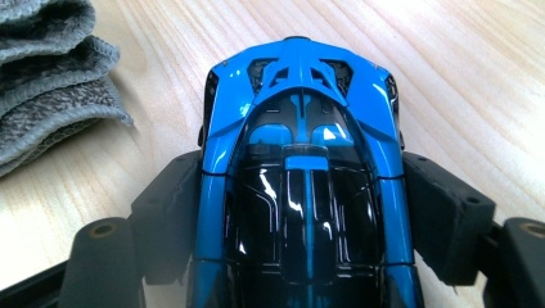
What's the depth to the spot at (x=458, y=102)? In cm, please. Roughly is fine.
Estimated at 12 cm.
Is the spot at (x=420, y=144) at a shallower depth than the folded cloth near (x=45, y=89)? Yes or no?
No.
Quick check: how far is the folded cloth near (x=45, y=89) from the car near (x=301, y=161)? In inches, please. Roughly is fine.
Looks like 3 in.
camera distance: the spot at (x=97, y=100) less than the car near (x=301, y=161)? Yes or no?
No.
